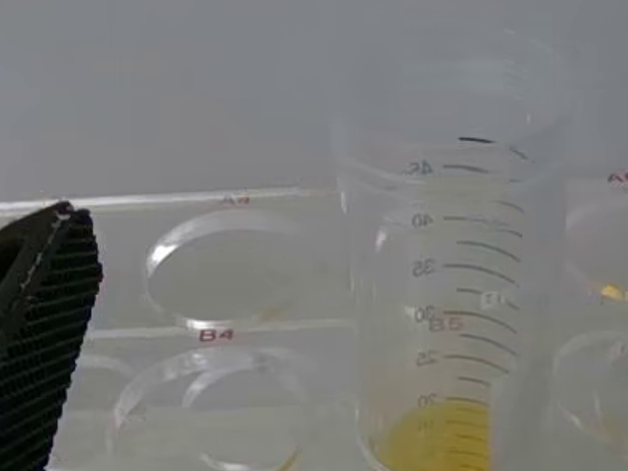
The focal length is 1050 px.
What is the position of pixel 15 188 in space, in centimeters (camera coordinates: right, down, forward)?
(-8.9, -1.4, 32.5)

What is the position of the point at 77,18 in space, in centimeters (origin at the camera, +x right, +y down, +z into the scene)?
(-6.3, -5.8, 29.1)

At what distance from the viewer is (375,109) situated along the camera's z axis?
304mm

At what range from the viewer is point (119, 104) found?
0.307 metres

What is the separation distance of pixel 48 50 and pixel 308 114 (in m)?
0.074

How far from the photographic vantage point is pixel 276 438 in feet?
0.742

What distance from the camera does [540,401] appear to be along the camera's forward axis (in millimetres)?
163

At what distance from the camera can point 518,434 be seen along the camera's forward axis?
0.157m

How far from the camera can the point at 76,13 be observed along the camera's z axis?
289 mm

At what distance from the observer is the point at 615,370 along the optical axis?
0.637 ft

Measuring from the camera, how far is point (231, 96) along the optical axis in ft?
0.998

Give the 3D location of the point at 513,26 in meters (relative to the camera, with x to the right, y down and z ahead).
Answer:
(0.056, -0.058, 0.288)

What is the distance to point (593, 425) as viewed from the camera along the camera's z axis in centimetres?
19.0
